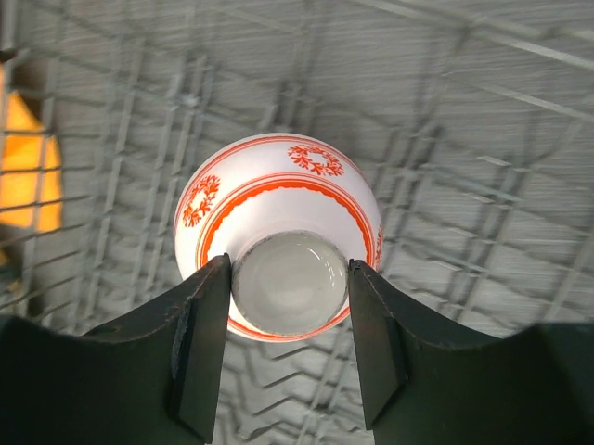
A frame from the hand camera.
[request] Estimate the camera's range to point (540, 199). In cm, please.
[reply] about 27.1 cm
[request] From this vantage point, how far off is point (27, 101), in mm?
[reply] about 336 mm
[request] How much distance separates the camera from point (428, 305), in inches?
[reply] about 3.7 in
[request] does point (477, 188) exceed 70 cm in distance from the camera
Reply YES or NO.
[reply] NO
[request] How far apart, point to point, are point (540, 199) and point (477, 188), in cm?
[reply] about 4.6 cm
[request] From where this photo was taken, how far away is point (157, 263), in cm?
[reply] about 34.7 cm
